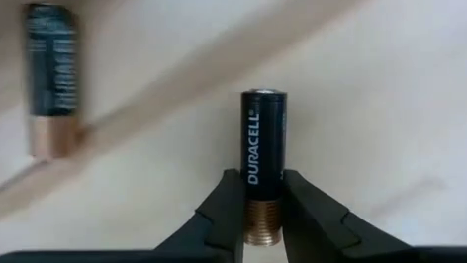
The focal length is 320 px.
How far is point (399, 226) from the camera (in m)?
0.123
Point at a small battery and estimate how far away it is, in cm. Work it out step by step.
Location: (50, 20)
Edge pixels: (49, 4), (55, 158)
Size in the image = √((55 - 49)² + (158 - 4)²) = 154 px
Actual size ≈ 5.2 cm
Depth = focal length · actual size / size in the image = 320 · 5.2 / 154 = 10.8 cm
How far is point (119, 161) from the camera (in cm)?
12.3
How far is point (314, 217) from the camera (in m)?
0.071
